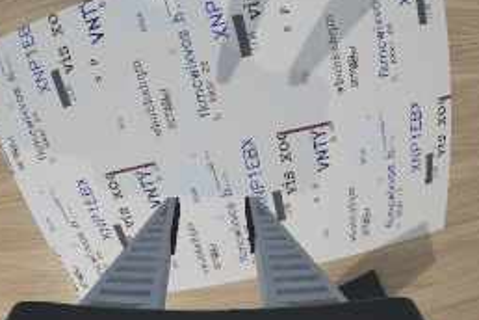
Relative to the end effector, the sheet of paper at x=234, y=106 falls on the right.
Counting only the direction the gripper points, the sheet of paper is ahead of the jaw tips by 4.8 cm.
